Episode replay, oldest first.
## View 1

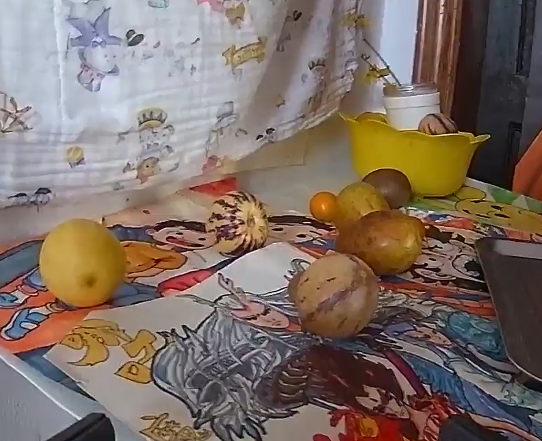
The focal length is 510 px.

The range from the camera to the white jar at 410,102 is 658 mm.
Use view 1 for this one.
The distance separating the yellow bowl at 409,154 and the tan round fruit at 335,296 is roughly 423 mm.
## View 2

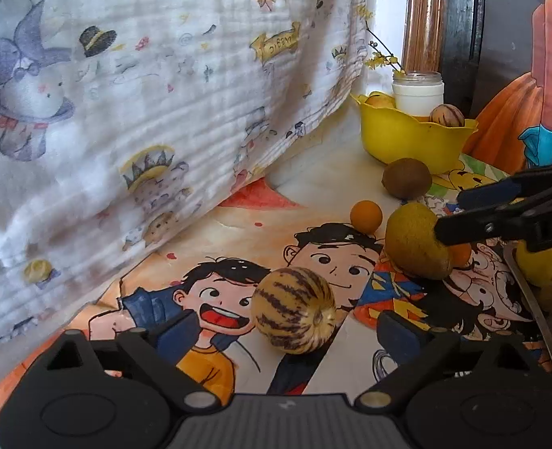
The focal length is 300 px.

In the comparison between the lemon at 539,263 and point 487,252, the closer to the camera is the lemon at 539,263.
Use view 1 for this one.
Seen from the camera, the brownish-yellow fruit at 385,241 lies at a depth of 378 mm.
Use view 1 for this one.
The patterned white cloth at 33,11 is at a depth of 312 mm.
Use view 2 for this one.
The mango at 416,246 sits 217 mm from the camera.
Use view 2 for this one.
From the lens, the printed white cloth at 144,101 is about 129 mm away.
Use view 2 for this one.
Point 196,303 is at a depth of 202 mm.
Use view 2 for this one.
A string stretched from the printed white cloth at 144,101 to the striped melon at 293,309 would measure 129 mm.
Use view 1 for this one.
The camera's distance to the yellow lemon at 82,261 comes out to 285 mm.
